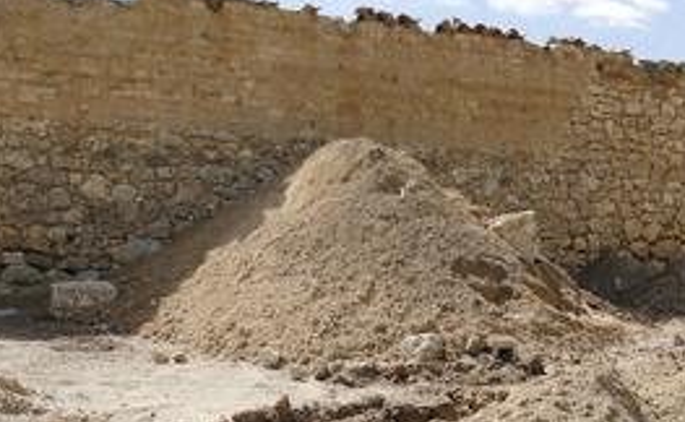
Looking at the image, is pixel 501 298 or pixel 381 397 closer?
pixel 381 397

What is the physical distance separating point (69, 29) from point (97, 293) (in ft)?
7.75

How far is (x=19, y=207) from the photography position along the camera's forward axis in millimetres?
9741

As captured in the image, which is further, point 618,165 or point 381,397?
point 618,165

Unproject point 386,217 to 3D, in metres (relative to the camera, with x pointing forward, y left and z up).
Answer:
(8.83, -0.36, -0.05)

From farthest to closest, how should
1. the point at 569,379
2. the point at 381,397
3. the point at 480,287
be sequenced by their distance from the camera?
the point at 480,287 > the point at 381,397 > the point at 569,379

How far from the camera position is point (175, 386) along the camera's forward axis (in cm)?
671

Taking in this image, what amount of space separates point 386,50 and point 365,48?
239 mm

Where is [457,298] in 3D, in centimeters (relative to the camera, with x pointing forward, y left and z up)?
(799, -83, -63)

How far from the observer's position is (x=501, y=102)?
39.3 feet

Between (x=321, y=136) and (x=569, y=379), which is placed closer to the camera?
(x=569, y=379)

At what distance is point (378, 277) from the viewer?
8175mm

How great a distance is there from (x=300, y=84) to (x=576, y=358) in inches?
179

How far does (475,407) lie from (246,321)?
2.48 metres

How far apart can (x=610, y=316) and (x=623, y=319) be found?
1.21 ft

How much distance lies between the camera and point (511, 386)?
645 centimetres

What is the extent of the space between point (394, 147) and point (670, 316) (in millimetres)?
3356

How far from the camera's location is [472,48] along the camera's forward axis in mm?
11815

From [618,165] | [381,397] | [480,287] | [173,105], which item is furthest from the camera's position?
[618,165]

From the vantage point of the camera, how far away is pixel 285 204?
9.71 meters

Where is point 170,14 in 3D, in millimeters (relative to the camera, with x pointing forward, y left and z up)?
(10404, 1513, 1759)

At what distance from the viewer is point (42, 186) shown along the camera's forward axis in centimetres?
985

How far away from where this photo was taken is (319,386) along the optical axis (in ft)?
21.8
